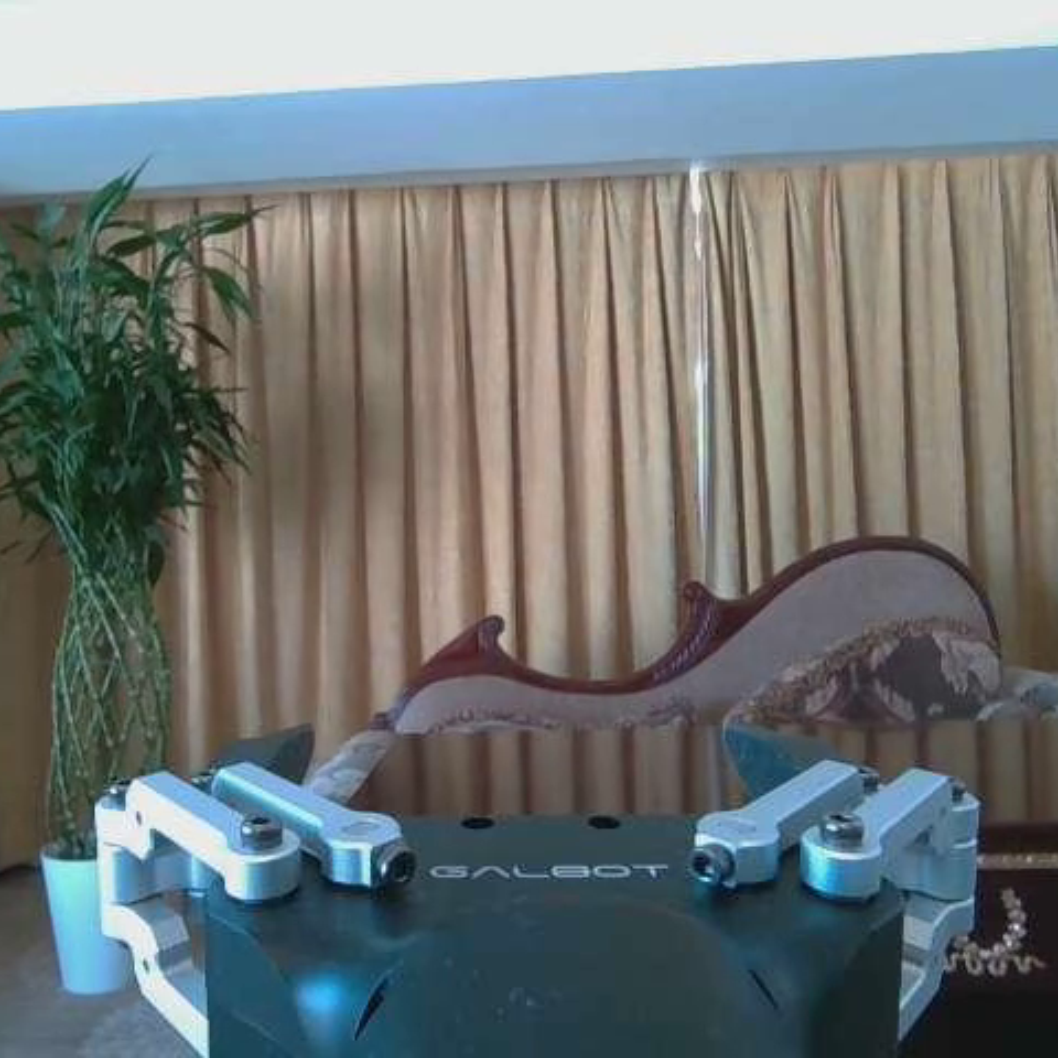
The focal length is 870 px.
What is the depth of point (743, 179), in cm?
296.5
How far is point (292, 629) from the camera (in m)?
2.978
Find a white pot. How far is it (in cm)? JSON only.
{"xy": [93, 964], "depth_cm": 217.1}
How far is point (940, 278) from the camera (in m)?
2.920
